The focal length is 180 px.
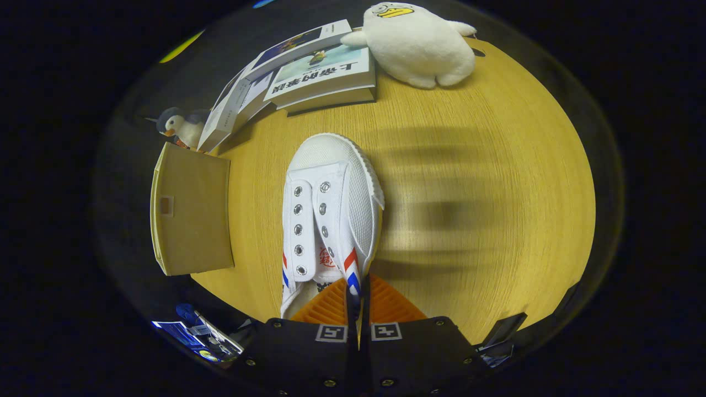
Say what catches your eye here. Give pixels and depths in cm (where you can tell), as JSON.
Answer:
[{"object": "tan storage box", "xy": [193, 209]}, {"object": "round wooden worktop", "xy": [485, 181], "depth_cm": 18.0}, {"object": "white shoe", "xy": [336, 209]}, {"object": "white plush duck", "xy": [424, 46]}, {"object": "small penguin toy", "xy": [180, 127]}]

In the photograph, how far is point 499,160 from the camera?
0.568ft

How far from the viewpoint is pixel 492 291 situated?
161 millimetres

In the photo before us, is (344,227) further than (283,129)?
No

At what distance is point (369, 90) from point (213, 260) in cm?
44.5

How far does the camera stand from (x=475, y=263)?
176 millimetres

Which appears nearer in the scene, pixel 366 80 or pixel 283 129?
pixel 366 80

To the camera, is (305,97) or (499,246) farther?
(305,97)

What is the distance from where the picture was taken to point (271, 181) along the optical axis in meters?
0.282

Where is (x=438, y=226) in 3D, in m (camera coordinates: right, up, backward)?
(0.093, -0.028, -0.196)

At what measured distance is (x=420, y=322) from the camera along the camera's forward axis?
65 mm

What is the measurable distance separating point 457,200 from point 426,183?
0.144ft

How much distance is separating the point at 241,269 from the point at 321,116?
37.8cm

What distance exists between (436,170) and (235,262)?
42.6cm

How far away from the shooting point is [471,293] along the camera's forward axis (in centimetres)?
17.2

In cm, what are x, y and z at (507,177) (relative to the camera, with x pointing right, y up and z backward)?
(18.8, 4.1, -16.9)

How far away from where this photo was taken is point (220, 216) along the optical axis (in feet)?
0.999

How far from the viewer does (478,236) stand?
0.179 m
